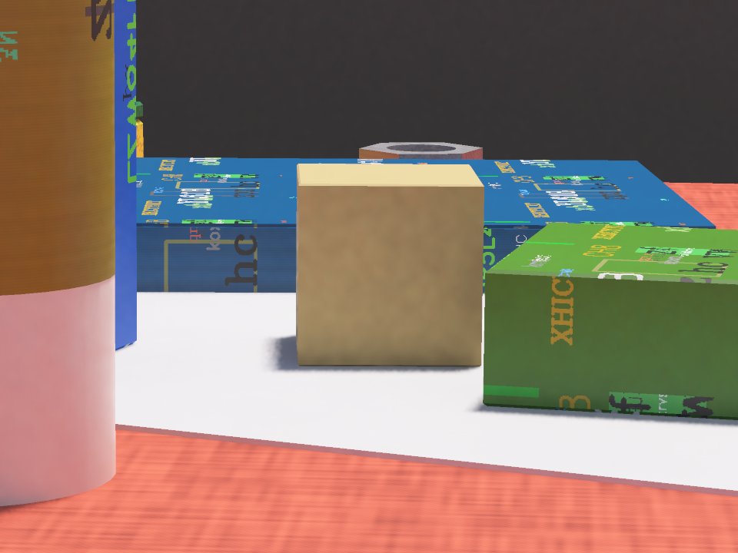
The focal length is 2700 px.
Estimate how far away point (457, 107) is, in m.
1.25
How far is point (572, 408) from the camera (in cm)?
59.2
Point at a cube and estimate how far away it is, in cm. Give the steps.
Location: (389, 265)
Edge pixels: (296, 264), (482, 264)
Apparent span = 482 − 296 = 186 px
Actual span ≈ 4.4 cm
Depth = focal length × actual span ÷ apparent span = 2700 × 4.4 ÷ 186 = 63.9 cm
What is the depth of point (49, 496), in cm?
51.0
